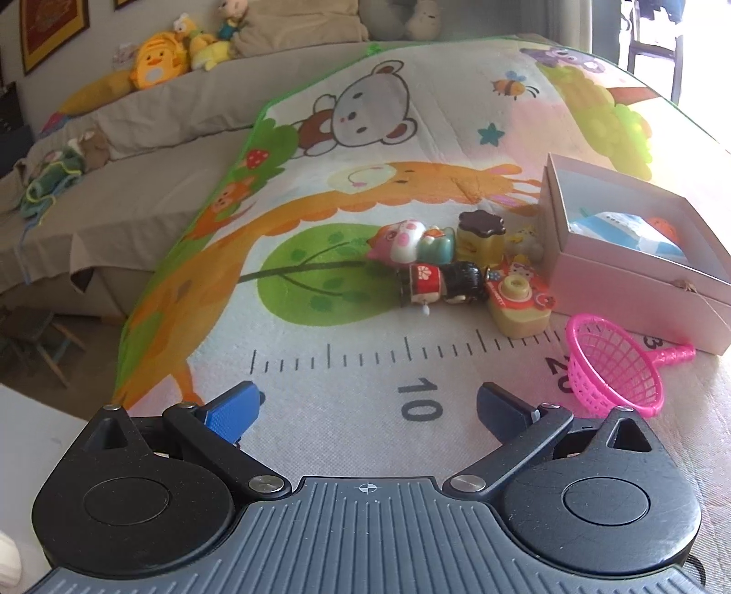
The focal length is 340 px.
Q: What's the distance to the surface at 325,279 from the camera position?
(A) 102.2 cm
(B) 195.7 cm
(C) 53.3 cm
(D) 27.8 cm
A: (D)
Q: Farther one, the surface at 313,134 or the surface at 250,63?
(A) the surface at 250,63
(B) the surface at 313,134
A: (A)
Q: How far away from the viewer does the surface at 91,182 sit?
(A) 148.8 cm
(B) 90.8 cm
A: (B)
Q: Compared with the surface at 276,212, is the surface at 153,141 farther from the camera?
(A) Yes
(B) No
A: (A)
Q: Depth of the surface at 248,464 from the viewer?
(A) 6.8 cm
(B) 3.2 cm
A: (A)
Q: Between the surface at 91,182 and the surface at 153,141, how far is it?
(A) 46.8 cm
(B) 32.4 cm
A: (B)
